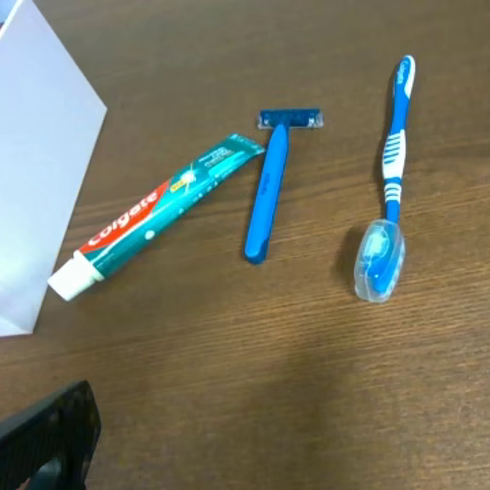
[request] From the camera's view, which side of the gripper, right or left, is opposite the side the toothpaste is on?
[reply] Right
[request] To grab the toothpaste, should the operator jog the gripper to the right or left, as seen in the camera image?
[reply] Left
